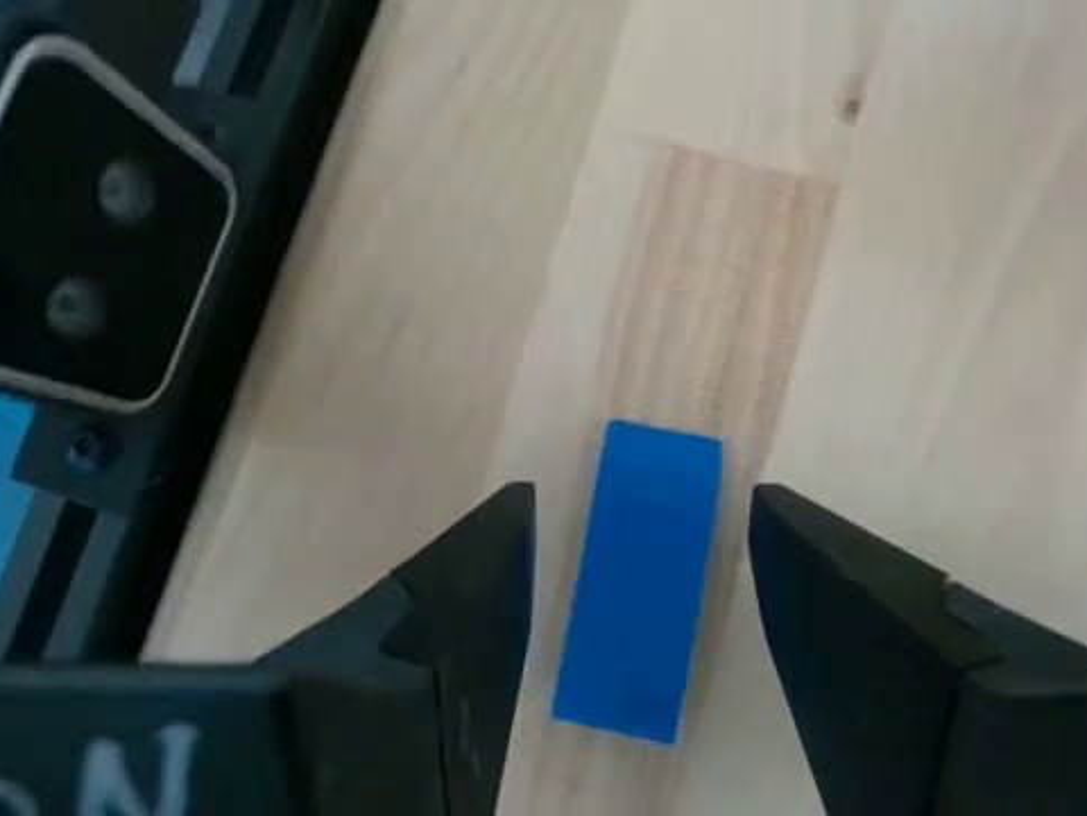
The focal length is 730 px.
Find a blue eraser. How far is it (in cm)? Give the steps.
Location: (642, 576)
Edge pixels: (613, 731), (670, 428)
Span in the image = sqrt((670 - 613)**2 + (731 - 428)**2) = 308 px
Real span ~ 4.9 cm
Distance from the camera = focal length * real span / span in the image = 730 * 4.9 / 308 = 11.6 cm
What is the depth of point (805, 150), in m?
0.134
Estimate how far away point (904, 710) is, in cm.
6.6
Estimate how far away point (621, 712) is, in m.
0.114
